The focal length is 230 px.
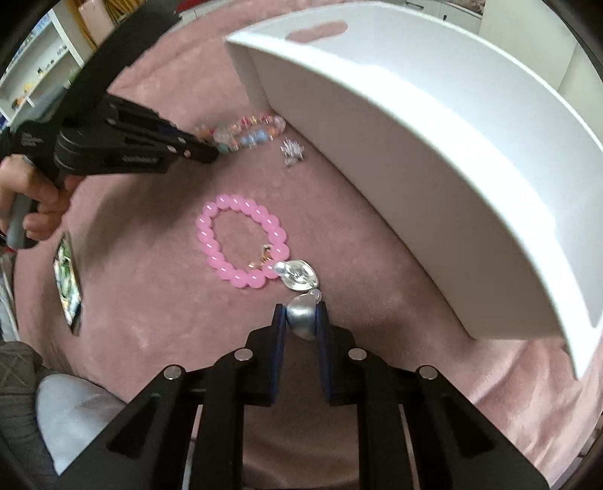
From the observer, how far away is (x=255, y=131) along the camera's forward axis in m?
0.19

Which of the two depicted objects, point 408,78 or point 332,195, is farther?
point 408,78

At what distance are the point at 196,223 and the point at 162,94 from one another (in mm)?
260

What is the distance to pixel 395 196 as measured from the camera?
104 millimetres

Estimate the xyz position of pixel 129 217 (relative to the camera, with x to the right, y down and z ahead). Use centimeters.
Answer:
(-16.6, -3.3, 17.7)

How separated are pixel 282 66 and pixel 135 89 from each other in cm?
40.7

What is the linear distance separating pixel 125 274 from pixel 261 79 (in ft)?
0.68

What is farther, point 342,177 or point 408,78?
point 408,78

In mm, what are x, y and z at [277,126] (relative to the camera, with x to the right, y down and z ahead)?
(-22, -114, 190)

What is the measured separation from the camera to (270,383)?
65mm

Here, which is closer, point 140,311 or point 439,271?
point 439,271

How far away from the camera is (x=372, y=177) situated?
0.379ft

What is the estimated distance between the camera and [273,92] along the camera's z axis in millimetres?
162

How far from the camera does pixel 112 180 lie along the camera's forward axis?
7.94 inches

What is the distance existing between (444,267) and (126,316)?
0.733ft

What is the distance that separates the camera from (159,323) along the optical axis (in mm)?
140

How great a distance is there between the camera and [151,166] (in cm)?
11.8
